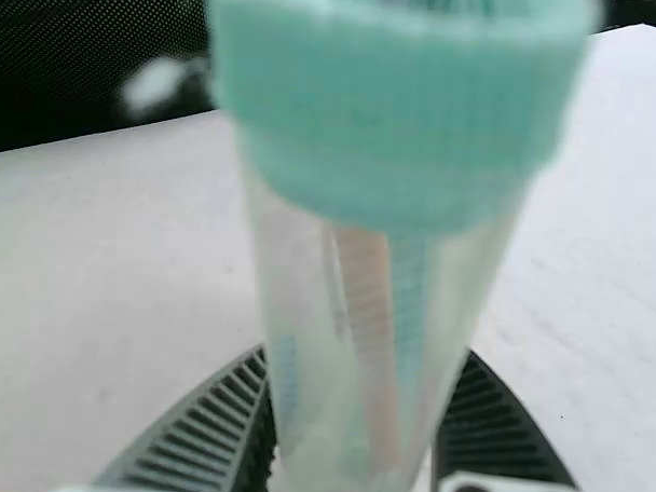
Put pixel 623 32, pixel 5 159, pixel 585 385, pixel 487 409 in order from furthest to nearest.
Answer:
pixel 623 32 > pixel 5 159 > pixel 585 385 > pixel 487 409

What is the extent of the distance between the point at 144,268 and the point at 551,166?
288 millimetres

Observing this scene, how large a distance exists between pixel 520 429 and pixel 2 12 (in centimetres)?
44.4

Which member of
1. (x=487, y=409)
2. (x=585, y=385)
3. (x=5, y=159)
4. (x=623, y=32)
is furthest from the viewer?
(x=623, y=32)

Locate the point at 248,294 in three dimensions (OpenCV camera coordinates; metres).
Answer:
(-0.048, 0.029, 0.291)

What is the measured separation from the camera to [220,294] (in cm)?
29.2

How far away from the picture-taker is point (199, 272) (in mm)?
304

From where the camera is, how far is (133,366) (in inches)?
10.18

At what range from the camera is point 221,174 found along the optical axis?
374 mm

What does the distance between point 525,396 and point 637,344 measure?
0.073m

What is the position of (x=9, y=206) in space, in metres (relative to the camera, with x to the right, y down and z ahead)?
(-0.232, -0.029, 0.354)

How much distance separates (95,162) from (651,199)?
415mm

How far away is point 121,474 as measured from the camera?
0.267ft

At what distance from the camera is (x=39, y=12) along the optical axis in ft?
1.231

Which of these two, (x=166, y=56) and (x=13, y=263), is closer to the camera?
(x=13, y=263)

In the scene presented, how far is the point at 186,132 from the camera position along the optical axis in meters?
0.416

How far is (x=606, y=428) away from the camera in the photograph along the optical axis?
0.752 feet

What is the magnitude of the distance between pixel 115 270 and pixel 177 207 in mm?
65

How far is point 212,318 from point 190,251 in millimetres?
58

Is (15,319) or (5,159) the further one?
(5,159)

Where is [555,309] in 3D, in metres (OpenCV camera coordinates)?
(0.129, 0.036, 0.279)

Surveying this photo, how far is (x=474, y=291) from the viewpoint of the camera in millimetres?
267

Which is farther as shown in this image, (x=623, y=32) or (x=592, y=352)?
(x=623, y=32)
